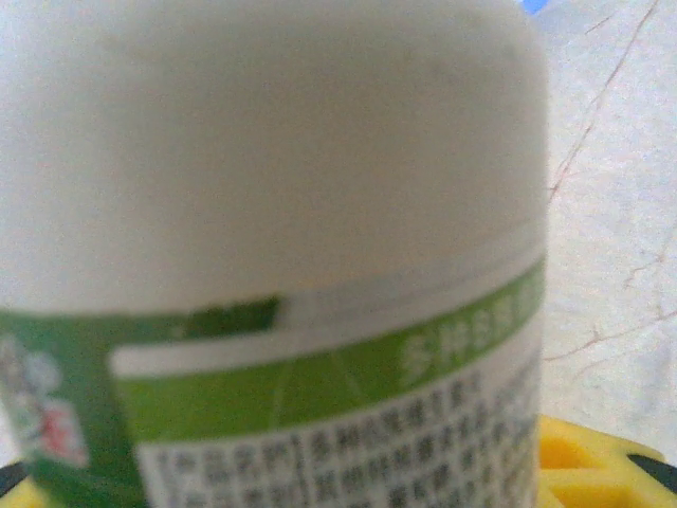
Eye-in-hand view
Distance (the surface at column 665, row 302, the surface at column 655, row 257): 0.011m.
depth reading for the surface at column 646, row 104: 0.103m.
the surface at column 665, row 302 depth estimate: 0.098m.
the surface at column 537, row 20 distance from viewpoint: 0.113m.
lens-to-surface at column 622, row 402 distance: 0.099m.
lens-to-surface at column 676, row 243 distance: 0.099m.
the surface at column 537, row 20 ↔ the surface at column 676, row 243 distance: 0.069m.
